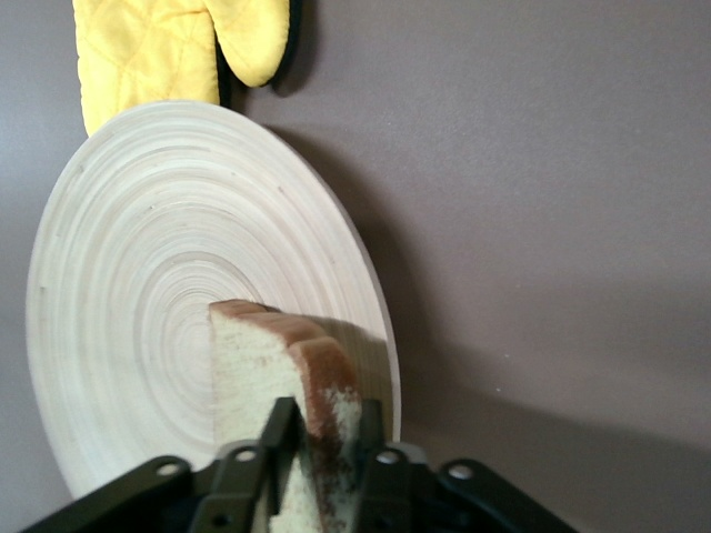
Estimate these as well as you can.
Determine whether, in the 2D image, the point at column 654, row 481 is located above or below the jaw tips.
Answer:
In the 2D image, the point at column 654, row 481 is below the jaw tips.
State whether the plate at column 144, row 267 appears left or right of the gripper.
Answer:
Hmm, left.
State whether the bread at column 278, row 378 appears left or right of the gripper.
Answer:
Hmm, left.
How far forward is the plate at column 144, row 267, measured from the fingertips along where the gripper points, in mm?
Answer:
Around 117 millimetres forward.
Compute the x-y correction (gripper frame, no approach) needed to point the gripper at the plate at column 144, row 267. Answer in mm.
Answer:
It's 124 millimetres left and 47 millimetres up in the gripper's frame.
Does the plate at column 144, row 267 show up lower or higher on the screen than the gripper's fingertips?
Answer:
The plate at column 144, row 267 is higher in the picture.
